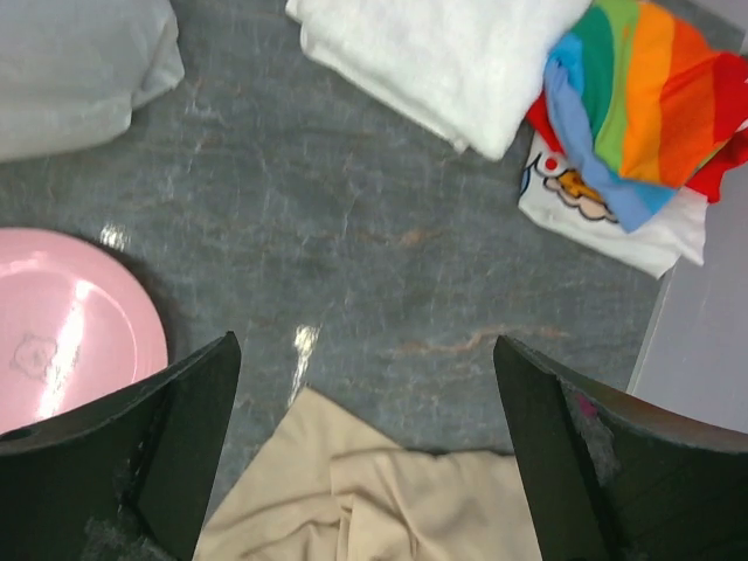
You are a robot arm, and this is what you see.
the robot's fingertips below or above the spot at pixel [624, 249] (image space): below
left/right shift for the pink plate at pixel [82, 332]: left: 22 centimetres
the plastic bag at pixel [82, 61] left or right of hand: left
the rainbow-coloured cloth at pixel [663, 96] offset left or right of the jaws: right: 26 centimetres
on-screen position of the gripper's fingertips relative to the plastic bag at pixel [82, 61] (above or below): below
